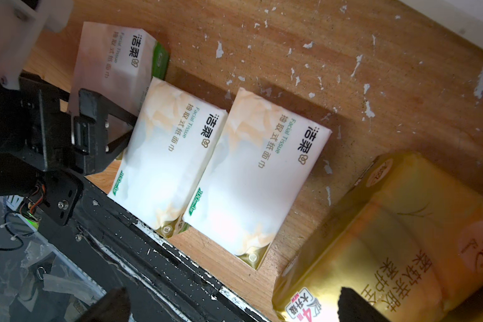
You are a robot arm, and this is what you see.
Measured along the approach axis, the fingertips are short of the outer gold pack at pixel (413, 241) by 4.6 centimeters.
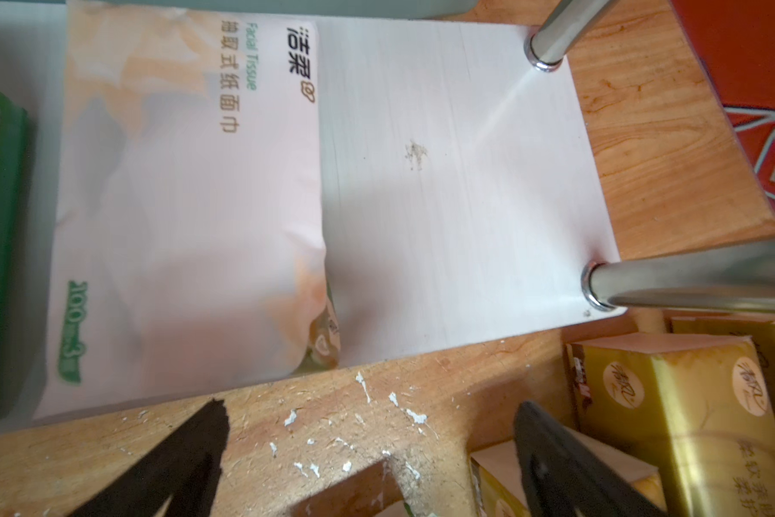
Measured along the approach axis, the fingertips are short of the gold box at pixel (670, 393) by 5.6 centimeters.
